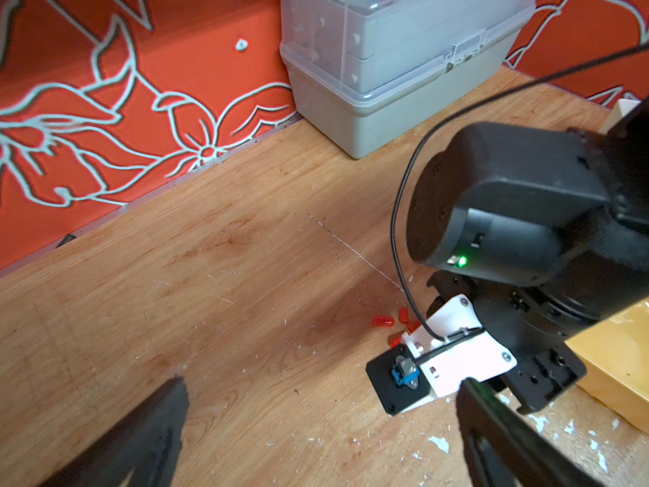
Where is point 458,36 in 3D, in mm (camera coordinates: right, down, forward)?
(198, -287, 402)

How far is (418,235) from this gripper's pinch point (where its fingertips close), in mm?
88

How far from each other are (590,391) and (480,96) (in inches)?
19.36

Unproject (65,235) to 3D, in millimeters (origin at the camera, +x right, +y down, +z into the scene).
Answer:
(-403, -11, 411)

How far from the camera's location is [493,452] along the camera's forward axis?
78 millimetres

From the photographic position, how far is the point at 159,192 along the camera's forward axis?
0.451 m

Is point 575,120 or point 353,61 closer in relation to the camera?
point 353,61

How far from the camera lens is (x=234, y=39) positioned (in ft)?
1.320

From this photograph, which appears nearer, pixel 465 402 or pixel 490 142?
pixel 465 402

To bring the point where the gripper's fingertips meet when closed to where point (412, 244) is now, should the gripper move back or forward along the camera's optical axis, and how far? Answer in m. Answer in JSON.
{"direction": "forward", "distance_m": 0.054}

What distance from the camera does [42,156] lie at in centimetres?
34.0

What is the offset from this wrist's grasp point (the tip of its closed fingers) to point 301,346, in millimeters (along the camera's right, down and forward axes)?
(-23, 60, 213)

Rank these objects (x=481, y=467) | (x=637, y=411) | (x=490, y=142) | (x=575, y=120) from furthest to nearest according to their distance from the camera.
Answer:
(x=575, y=120) → (x=637, y=411) → (x=490, y=142) → (x=481, y=467)

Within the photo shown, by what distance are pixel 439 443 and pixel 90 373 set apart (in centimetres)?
37.1

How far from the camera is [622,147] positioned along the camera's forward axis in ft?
0.361

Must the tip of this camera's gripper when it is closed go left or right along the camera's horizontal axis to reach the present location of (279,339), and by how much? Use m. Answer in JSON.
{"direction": "left", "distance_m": 0.049}

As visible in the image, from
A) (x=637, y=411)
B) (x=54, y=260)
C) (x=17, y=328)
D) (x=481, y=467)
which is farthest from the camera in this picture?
(x=54, y=260)

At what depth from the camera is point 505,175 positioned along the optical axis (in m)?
0.107

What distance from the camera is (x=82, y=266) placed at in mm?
370

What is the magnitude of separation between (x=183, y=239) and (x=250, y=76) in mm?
276

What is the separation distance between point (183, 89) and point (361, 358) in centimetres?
43.1

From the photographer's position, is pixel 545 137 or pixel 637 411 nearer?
pixel 545 137

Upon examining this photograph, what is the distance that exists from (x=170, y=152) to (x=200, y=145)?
0.051 metres

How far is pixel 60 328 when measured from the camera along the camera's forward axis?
0.325m

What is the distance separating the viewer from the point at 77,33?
0.971 ft

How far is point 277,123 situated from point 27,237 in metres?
0.430

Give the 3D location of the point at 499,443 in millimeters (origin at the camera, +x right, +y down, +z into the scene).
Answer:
(46, 49, 74)
